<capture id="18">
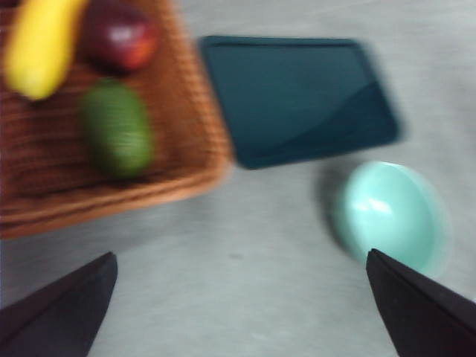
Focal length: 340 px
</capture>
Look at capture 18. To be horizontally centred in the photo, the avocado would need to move right.
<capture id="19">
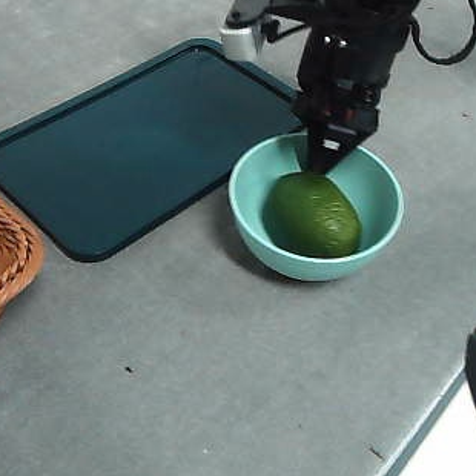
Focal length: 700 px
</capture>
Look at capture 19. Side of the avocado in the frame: right.
